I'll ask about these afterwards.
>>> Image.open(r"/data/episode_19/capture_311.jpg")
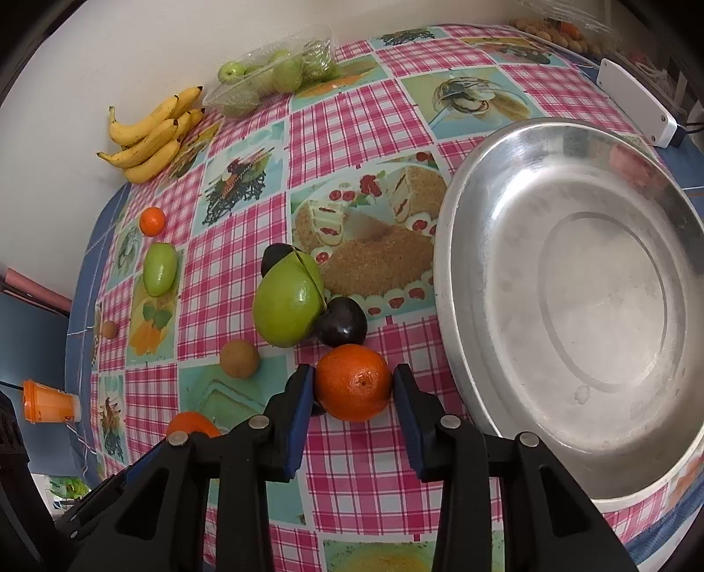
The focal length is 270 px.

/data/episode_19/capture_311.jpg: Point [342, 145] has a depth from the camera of 20.2 cm.
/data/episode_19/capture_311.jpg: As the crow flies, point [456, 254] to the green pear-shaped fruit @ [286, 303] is 8.6 cm.
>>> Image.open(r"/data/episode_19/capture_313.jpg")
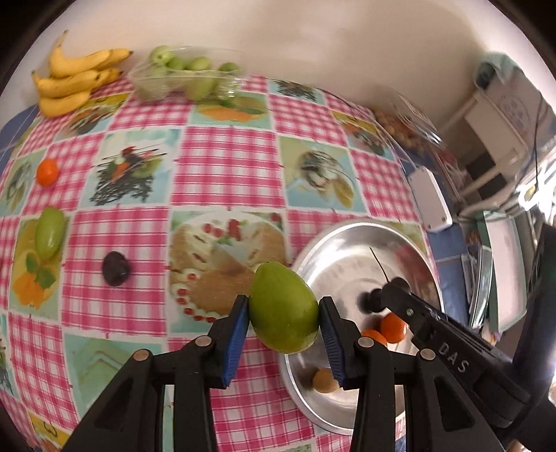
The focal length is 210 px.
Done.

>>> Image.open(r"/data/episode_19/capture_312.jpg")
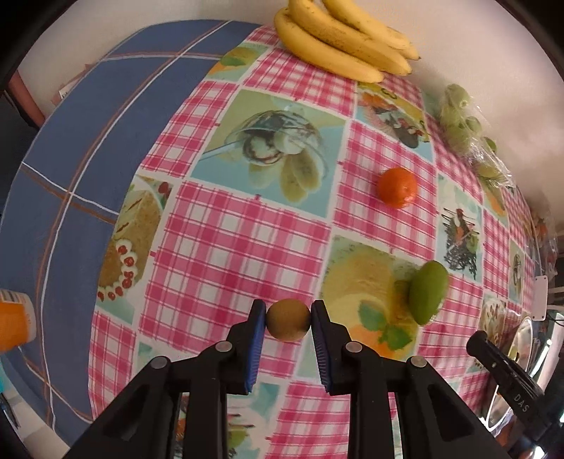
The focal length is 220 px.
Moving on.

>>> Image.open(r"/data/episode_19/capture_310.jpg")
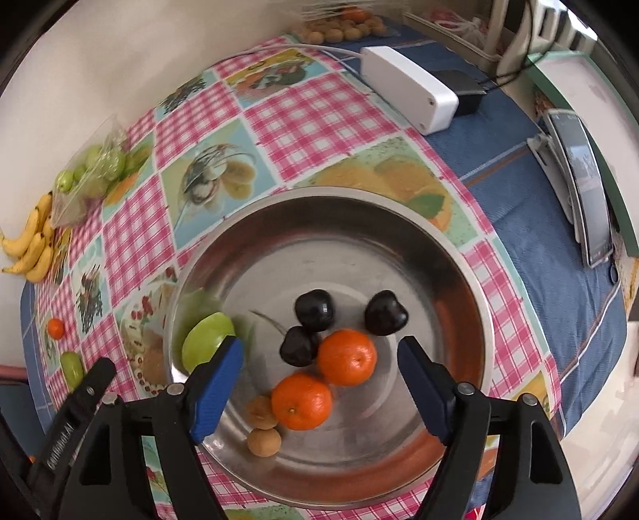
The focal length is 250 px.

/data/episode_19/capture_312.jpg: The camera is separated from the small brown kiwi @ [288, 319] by 11.1 cm.
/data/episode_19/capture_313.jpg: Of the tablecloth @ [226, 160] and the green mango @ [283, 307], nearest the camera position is the green mango.
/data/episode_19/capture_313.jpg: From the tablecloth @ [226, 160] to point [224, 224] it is 8.5 cm.
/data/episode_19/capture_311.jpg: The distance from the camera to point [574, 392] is 10.1 cm.
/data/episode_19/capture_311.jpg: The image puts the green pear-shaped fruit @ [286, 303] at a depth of 13.3 cm.
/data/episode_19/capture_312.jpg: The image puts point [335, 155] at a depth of 18.3 cm.
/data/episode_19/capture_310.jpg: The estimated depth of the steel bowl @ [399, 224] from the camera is 15.1 cm.
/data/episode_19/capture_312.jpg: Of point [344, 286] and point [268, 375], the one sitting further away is point [344, 286].
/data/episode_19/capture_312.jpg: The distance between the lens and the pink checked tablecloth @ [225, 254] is 15.1 cm.
